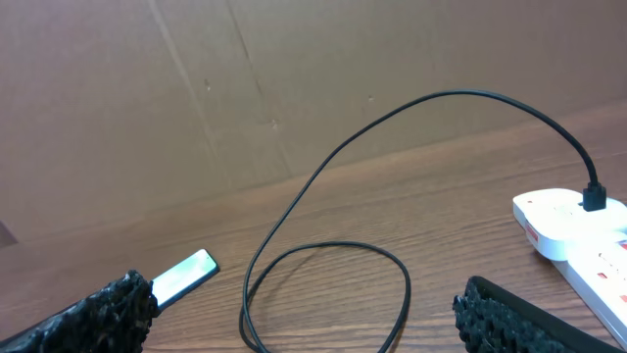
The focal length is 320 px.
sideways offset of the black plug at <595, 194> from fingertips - right 241 mm
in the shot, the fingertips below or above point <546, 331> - above
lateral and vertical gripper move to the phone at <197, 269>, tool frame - left 166 mm, then down 242 mm
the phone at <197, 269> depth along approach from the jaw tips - 287 mm
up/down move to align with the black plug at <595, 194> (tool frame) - down 55 mm
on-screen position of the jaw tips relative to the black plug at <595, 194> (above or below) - below
